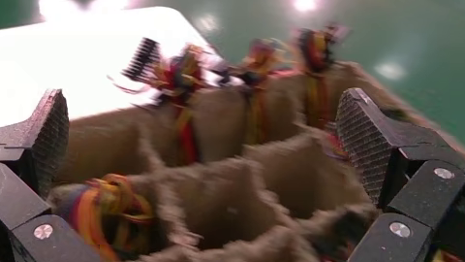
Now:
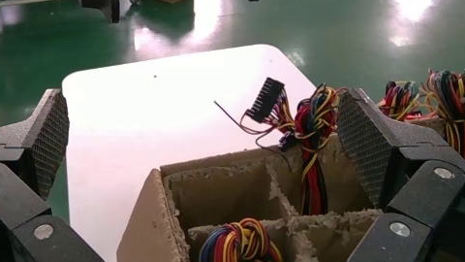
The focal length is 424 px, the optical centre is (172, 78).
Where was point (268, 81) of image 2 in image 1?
[145, 40]
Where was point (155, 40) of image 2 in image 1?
[62, 3]
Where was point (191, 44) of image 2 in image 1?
[97, 7]
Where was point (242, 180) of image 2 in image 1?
[116, 138]
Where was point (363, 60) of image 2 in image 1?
[266, 24]
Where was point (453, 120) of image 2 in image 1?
[315, 75]
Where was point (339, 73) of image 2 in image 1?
[244, 36]
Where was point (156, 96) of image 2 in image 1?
[51, 60]
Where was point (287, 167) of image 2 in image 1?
[160, 124]
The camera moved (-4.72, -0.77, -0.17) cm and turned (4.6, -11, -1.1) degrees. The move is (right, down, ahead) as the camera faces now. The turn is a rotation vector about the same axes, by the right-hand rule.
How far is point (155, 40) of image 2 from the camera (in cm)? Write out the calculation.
Same point in image 1: (62, 3)
Lens distortion: small
With the camera's turn undone = (62, 3) rotated by (-4.6, 11, 1.1) degrees = (148, 38)
Parallax in x = 148 - 155 = -7 px, too small to triangulate
Depth by eye ≈ 268.0 cm
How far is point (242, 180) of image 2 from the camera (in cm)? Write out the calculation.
Same point in image 1: (116, 138)
Lens distortion: small
With the camera's turn undone = (116, 138) rotated by (-4.6, 11, 1.1) degrees = (196, 172)
Parallax in x = 196 - 242 = -46 px
Pixels from centre = 196 - 172 = 24 px
Depth = (focal length · move right - pixels from centre · move ahead) / parallax = (424 · (-4.72) - 24 · (-0.17)) / (-46) = (-2001.28 - (-4.08)) / (-46) = -1997.2 / (-46) = 43.4 cm
